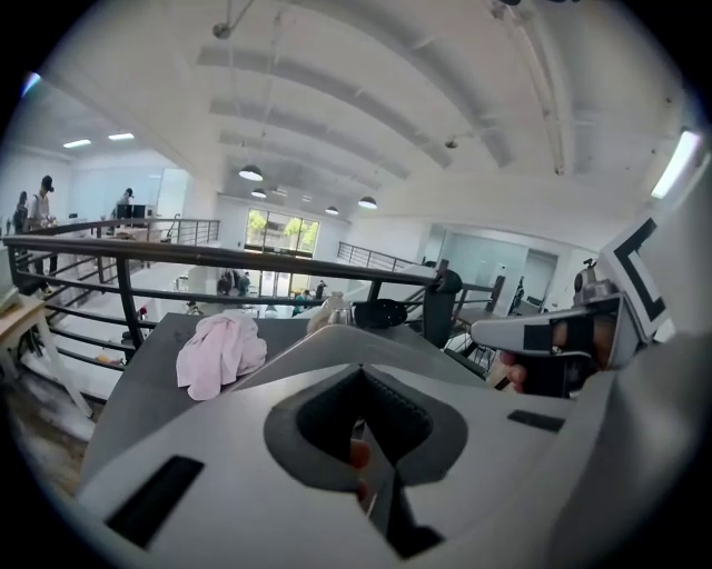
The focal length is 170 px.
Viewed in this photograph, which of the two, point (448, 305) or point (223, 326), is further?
point (448, 305)

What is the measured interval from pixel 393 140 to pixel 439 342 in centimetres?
429.1

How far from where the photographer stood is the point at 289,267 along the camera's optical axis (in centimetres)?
79.9

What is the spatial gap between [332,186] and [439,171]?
12.968 ft

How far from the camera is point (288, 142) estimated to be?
3526 millimetres

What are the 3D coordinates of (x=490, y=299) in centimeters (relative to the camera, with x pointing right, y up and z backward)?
(241.0, -33.2, -260.0)

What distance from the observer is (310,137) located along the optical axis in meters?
3.232

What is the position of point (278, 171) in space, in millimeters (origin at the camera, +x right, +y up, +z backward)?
(-2796, 3868, -4943)

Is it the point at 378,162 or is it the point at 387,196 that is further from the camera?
the point at 387,196

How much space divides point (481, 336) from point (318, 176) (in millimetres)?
6550

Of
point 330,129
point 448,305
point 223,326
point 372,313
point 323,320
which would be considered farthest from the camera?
point 330,129

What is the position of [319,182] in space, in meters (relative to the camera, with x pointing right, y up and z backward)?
(-1.473, 3.790, -5.792)

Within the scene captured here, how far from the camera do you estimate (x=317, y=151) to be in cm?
394.6

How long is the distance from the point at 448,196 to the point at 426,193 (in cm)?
71.6

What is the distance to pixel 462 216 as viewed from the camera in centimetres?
354.3

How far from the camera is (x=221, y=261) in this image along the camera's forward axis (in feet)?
2.038

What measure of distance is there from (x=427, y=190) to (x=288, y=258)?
191.63 inches

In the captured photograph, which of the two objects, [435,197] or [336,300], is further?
[435,197]

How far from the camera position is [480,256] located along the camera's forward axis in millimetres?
4431

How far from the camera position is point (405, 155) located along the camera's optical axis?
144.21 inches

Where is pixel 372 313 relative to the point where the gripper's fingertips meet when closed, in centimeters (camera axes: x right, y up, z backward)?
(6.8, -12.6, -80.0)

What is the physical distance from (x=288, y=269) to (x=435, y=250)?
544.2 centimetres

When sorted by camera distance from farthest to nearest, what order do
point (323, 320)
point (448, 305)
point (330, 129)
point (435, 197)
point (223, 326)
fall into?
point (435, 197), point (330, 129), point (448, 305), point (323, 320), point (223, 326)

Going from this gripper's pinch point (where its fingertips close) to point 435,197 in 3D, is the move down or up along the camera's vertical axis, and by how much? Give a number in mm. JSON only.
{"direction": "up", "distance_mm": 2376}

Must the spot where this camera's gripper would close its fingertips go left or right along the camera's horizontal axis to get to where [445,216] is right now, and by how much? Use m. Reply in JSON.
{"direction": "right", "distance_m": 2.249}

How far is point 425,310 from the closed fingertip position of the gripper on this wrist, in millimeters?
989

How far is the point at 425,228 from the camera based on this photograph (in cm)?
453.1
